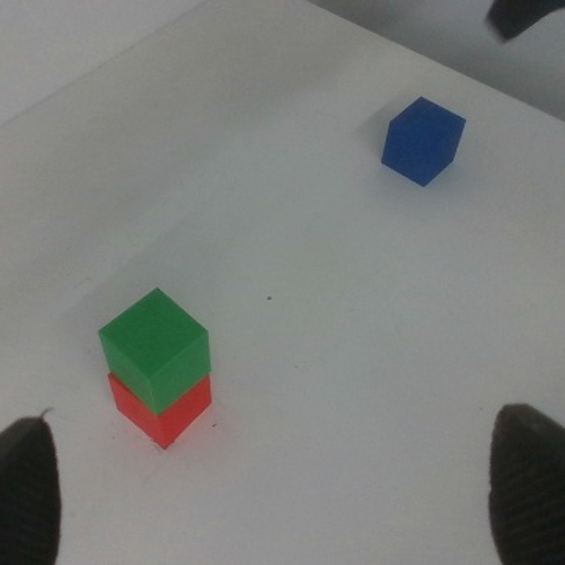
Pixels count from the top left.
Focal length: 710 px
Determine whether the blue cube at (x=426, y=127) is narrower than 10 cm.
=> yes
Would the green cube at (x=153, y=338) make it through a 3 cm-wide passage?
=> no
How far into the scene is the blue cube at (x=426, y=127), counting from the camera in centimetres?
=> I'd say 63.0 cm.
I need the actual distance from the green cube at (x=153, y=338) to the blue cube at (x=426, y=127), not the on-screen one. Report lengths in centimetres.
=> I get 33.1 cm.
